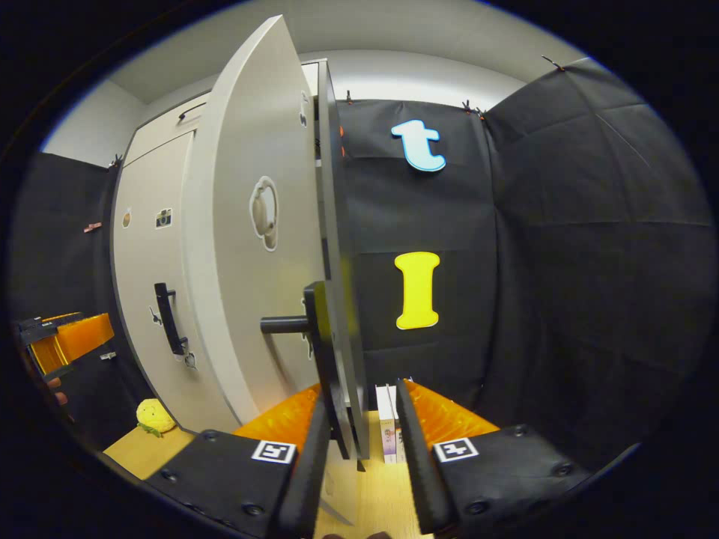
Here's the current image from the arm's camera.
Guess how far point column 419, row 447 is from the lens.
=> Estimated at 68 mm.
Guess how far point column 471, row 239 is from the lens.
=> Estimated at 286 mm.
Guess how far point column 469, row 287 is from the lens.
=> Estimated at 291 mm.
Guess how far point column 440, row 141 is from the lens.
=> Estimated at 274 mm.
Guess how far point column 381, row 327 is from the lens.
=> Estimated at 288 mm.
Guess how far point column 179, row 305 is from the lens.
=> Estimated at 114 mm.
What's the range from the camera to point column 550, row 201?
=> Maybe 185 mm.
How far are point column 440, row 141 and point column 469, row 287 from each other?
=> It's about 232 mm.
